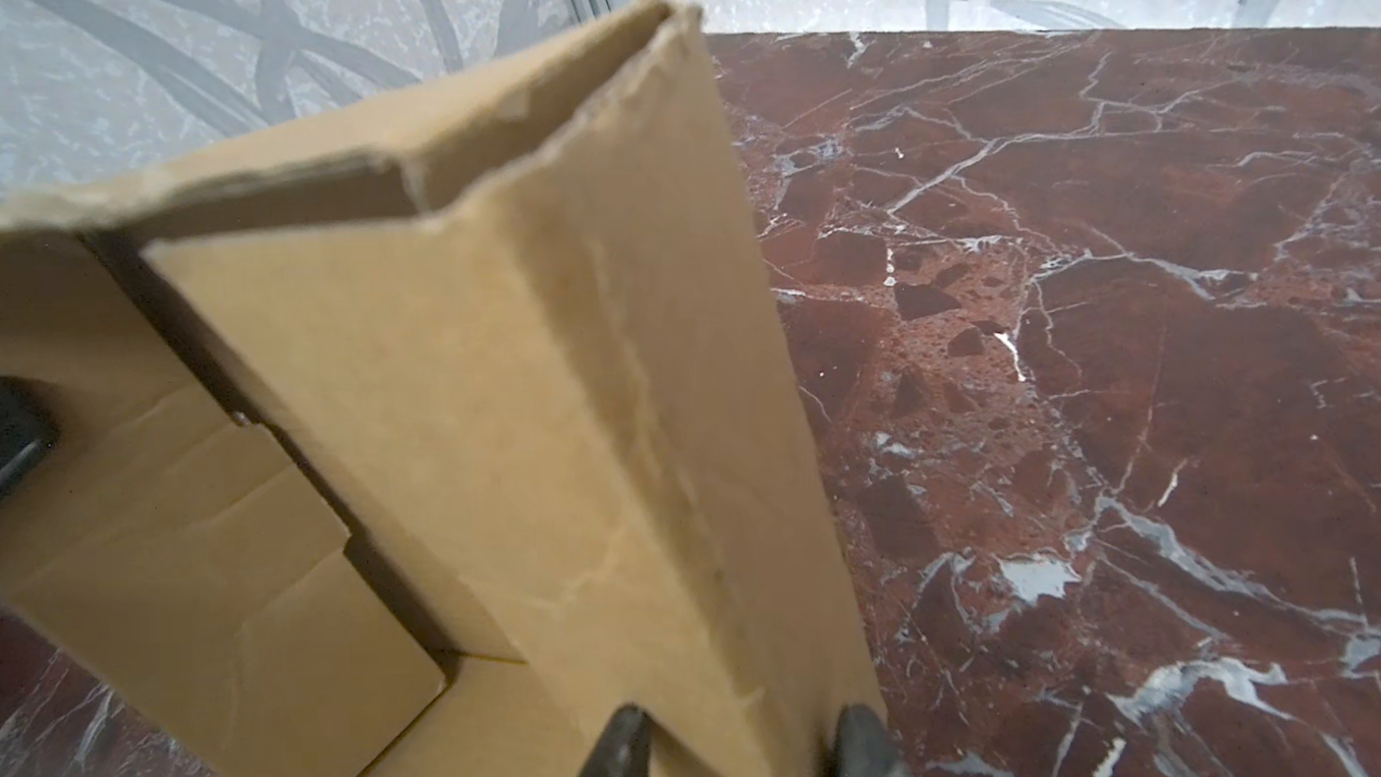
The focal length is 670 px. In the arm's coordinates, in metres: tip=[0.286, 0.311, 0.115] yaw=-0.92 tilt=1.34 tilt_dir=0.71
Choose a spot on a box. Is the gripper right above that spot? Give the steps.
Box: pixel (256, 545)
Where the gripper would land: (725, 736)
Gap right in the picture ≈ -0.124 m
Gap up in the picture ≈ 0.060 m
Picture right, in the arm's axes = (cos(yaw), sin(yaw)) = (cos(-0.92), sin(-0.92)) = (0.606, -0.796)
Picture up, in the arm's axes = (-sin(yaw), cos(yaw)) = (0.796, 0.606)
Move = gap right * picture right + gap up * picture up = -0.124 * (0.606, -0.796) + 0.060 * (0.796, 0.606) = (-0.027, 0.135) m
Target = tip + move = (0.286, 0.311) + (-0.027, 0.135) = (0.259, 0.446) m
Distance to move = sqrt((-0.027)^2 + 0.135^2) = 0.138 m
Lined up (within 0.02 m)? 0.138 >= 0.02, so no
